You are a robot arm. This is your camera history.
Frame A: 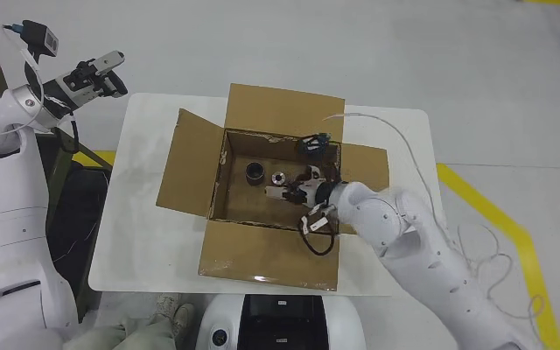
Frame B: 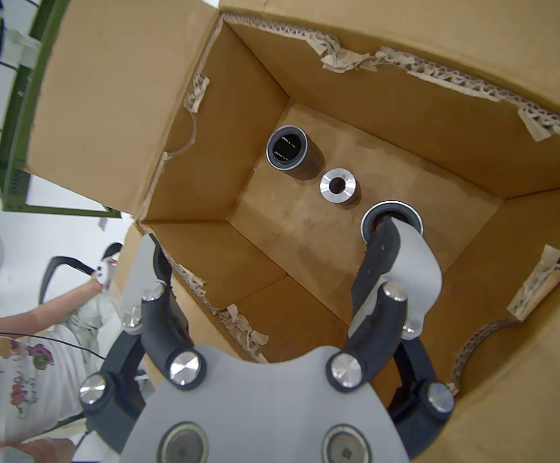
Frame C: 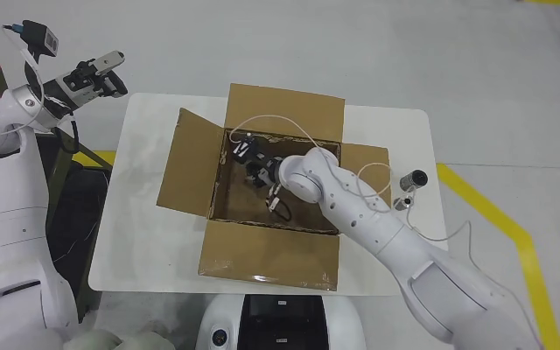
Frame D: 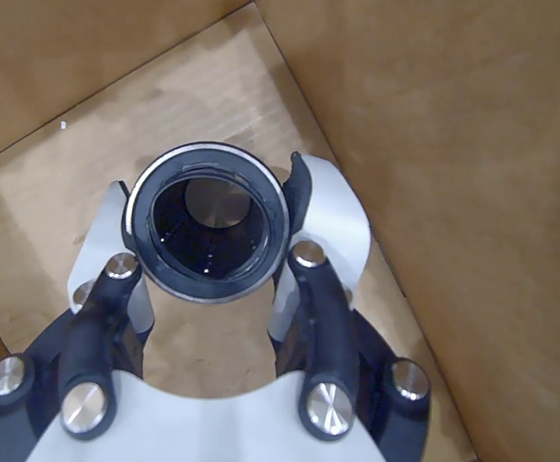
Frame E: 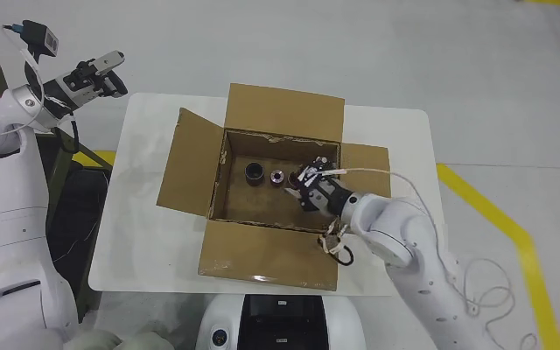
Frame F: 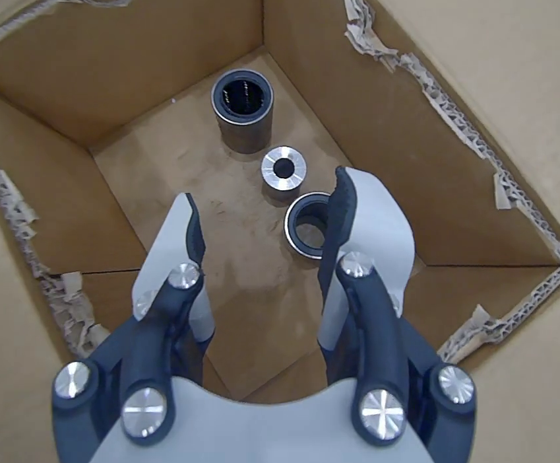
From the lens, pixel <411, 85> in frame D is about 0.074 m away.
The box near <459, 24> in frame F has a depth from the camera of 0.154 m.
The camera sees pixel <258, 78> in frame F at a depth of 0.248 m.
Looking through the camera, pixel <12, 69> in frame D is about 0.087 m away.
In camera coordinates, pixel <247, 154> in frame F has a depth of 0.310 m.
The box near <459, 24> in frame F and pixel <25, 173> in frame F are 0.264 m apart.
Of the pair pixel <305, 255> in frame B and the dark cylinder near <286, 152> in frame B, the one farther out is pixel <305, 255> in frame B.
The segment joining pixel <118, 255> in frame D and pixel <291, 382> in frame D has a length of 0.055 m.
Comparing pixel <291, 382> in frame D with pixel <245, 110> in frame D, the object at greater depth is pixel <245, 110> in frame D.
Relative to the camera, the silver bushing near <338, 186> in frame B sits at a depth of 0.242 m.
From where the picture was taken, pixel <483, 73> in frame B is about 0.093 m away.
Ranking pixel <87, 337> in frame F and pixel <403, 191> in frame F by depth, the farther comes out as pixel <403, 191> in frame F.
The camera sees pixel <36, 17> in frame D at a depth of 0.072 m.
